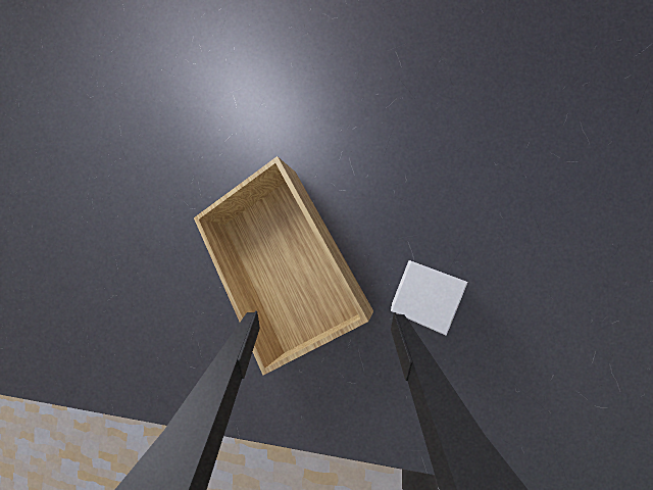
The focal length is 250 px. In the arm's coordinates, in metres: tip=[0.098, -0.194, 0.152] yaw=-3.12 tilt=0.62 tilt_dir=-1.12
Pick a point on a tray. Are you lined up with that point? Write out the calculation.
Tray: pixel (282, 265)
Going straight down, the gripper lands at: (368, 286)
Offset right in the image ≈ -0.103 m
Offset up in the image ≈ 0.020 m
Image right, in the arm's axes = (cos(yaw), sin(yaw)) = (cos(-3.12), sin(-3.12)) = (-1.000, -0.022)
Image up, in the arm's axes = (-sin(yaw), cos(yaw)) = (0.022, -1.000)
Move = offset right × image right + offset up × image up = -0.103 × (-1.000, -0.022) + 0.020 × (0.022, -1.000) = (0.103, -0.018) m
Target = tip + move = (0.098, -0.194) + (0.103, -0.018) = (0.201, -0.212) m
Length of the move = √(0.103² + (-0.018)²) = 0.105 m
Lined up (within 0.02 m)? 0.105 ≥ 0.02, so no
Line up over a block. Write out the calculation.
Block: pixel (429, 297)
Going straight down, the gripper lands at: (368, 286)
Offset right in the image ≈ 0.057 m
Offset up in the image ≈ -0.002 m
Image right, in the arm's axes = (cos(yaw), sin(yaw)) = (cos(-3.12), sin(-3.12)) = (-1.000, -0.022)
Image up, in the arm's axes = (-sin(yaw), cos(yaw)) = (0.022, -1.000)
Move = offset right × image right + offset up × image up = 0.057 × (-1.000, -0.022) + (-0.002) × (0.022, -1.000) = (-0.057, 0.001) m
Target = tip + move = (0.098, -0.194) + (-0.057, 0.001) = (0.041, -0.193) m
Length of the move = √((-0.057)² + 0.001²) = 0.057 m
Lined up already (within 0.02 m)? 0.057 ≥ 0.02, so no
